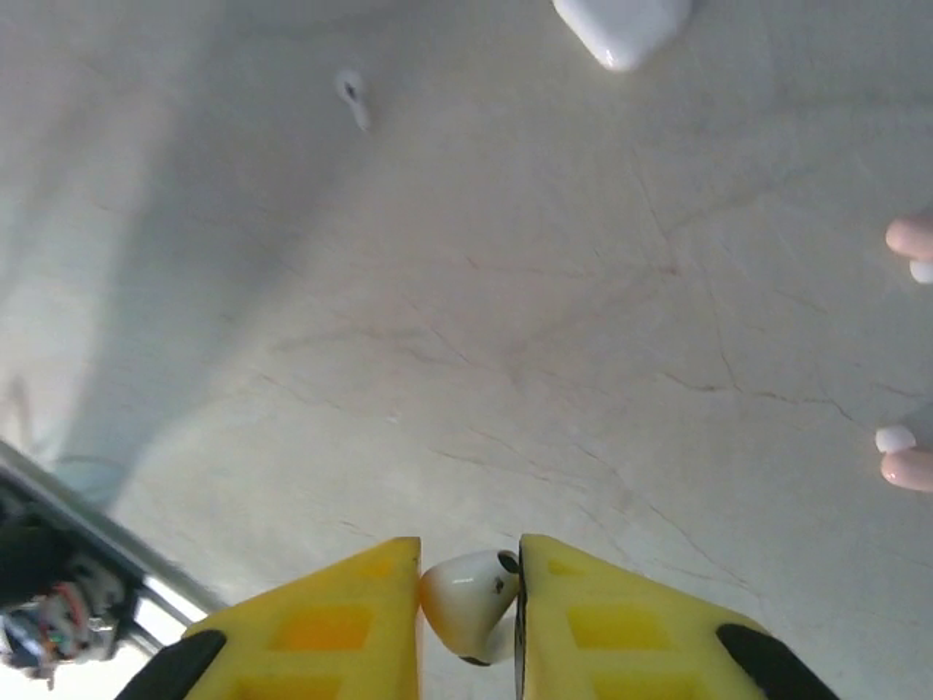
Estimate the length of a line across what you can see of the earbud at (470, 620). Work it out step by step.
Actual size ≈ 1.7 cm
Edge pixels: (470, 554), (470, 661)
Size in the image = 661 - 554 = 107 px
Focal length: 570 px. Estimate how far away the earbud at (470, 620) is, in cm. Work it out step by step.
Depth = focal length × actual size / size in the image = 570 × 1.7 / 107 = 9.1 cm
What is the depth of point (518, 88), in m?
0.283
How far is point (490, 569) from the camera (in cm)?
8.8
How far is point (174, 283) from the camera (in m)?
0.385
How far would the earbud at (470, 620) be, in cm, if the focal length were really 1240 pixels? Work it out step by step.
Depth = focal length × actual size / size in the image = 1240 × 1.7 / 107 = 19.7 cm
